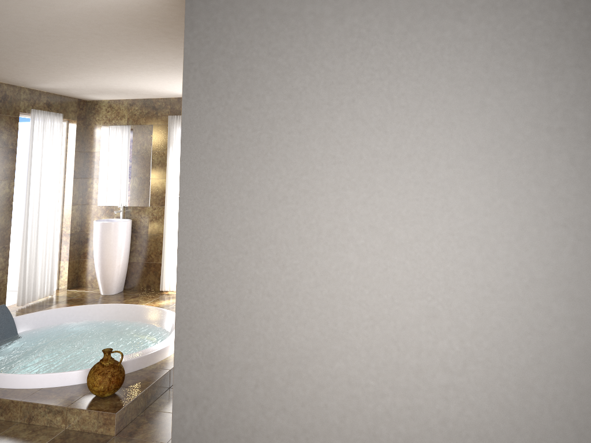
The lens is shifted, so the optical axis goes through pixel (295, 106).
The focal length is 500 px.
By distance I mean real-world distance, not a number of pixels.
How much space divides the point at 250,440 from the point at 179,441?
332 millimetres

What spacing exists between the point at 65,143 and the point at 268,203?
5344 millimetres

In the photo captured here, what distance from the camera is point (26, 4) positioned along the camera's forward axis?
290 centimetres

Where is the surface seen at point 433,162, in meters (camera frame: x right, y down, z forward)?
(0.58, 0.24, 2.10)

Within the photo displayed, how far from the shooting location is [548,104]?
202 cm

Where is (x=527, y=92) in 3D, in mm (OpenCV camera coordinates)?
(949, -58, 2043)

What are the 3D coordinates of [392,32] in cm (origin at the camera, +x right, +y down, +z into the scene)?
(43, -33, 220)

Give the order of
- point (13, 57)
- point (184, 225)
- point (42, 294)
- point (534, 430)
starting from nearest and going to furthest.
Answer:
1. point (534, 430)
2. point (184, 225)
3. point (13, 57)
4. point (42, 294)

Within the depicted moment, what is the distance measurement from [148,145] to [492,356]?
17.8 feet

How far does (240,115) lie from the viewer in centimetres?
232

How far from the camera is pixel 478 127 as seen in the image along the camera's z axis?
2.07 metres

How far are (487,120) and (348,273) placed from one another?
87 centimetres

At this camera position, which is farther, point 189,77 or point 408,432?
point 189,77

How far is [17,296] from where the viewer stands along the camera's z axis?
6.20 m

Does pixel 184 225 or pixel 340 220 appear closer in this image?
pixel 340 220

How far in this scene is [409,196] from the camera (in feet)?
6.90

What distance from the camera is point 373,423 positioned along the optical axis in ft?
6.65

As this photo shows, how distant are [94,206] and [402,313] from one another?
5.64m

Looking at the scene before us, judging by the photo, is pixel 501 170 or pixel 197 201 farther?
pixel 197 201

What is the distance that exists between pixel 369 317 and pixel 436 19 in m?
1.30

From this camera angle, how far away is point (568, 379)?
1.89m

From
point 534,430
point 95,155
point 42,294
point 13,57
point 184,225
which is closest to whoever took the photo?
point 534,430

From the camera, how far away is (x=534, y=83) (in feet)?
6.70
